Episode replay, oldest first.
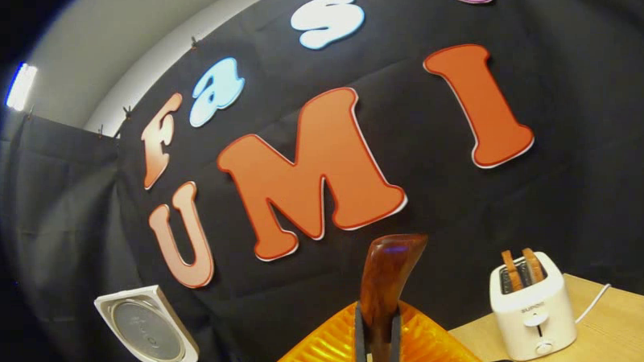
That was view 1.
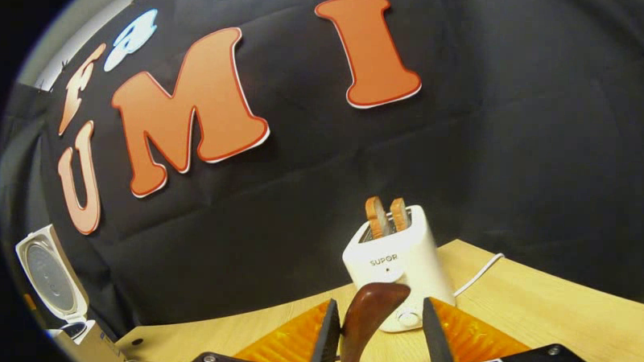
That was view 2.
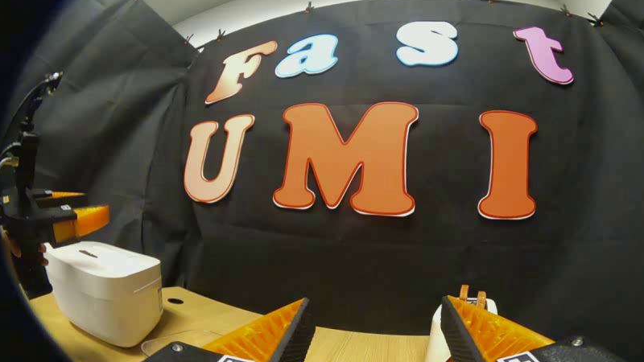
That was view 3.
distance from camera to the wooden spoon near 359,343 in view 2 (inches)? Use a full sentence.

Seen from the camera, the wooden spoon near 359,343 in view 2 lies at a depth of 4.8 in.

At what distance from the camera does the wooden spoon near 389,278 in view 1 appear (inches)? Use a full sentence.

The camera sees the wooden spoon near 389,278 in view 1 at a depth of 4.0 in.

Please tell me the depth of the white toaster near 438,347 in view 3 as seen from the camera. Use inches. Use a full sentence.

The white toaster near 438,347 in view 3 sits 12.8 in from the camera.

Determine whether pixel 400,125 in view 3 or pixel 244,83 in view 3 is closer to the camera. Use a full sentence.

Comparing how far pixel 400,125 in view 3 and pixel 244,83 in view 3 are from the camera, the nearer is pixel 400,125 in view 3.

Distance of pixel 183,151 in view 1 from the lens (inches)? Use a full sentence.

From the lens, pixel 183,151 in view 1 is about 26.6 in away.

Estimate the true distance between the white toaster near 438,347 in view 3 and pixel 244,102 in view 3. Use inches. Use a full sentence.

A string stretched from the white toaster near 438,347 in view 3 to pixel 244,102 in view 3 would measure 36.3 in.

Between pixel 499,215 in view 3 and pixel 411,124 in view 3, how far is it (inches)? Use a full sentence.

Going straight from pixel 411,124 in view 3 to pixel 499,215 in view 3 covers 13.4 in.

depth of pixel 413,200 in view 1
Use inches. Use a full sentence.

The distance between the lens and pixel 413,200 in view 1 is 18.3 in.

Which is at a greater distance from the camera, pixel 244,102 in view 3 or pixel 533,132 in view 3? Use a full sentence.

Depth comparison of pixel 244,102 in view 3 and pixel 533,132 in view 3: the farther is pixel 244,102 in view 3.

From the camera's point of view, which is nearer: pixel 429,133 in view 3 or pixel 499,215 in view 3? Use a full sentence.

The nearer to the camera, of pixel 429,133 in view 3 and pixel 499,215 in view 3, is pixel 499,215 in view 3.

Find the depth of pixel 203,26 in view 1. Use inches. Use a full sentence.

The z-distance from the camera to pixel 203,26 in view 1 is 35.6 in.

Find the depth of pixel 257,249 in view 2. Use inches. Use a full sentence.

Along the camera's viewing axis, pixel 257,249 in view 2 is 20.3 in out.

